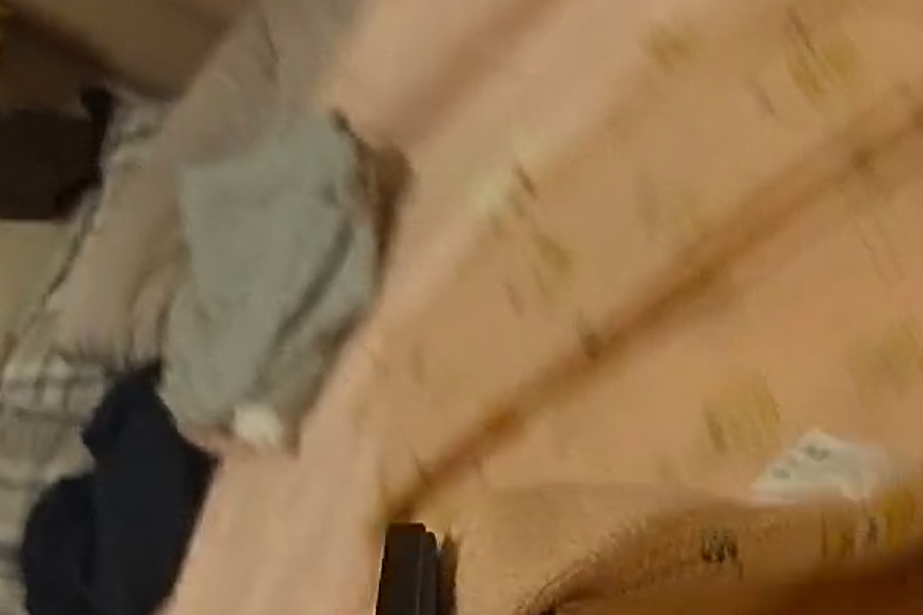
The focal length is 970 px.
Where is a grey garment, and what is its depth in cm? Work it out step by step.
Position in the image: (275, 293)
Opposite edges: (260, 441), (287, 122)
Size in pixels = √((287 - 260)² + (441 - 122)²) = 320 px
Real size ≈ 27.7 cm
Depth = focal length · real size / size in pixels = 970 · 27.7 / 320 = 84.0 cm
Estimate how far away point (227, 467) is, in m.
0.854
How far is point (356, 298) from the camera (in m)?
0.733
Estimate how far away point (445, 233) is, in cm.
65.5
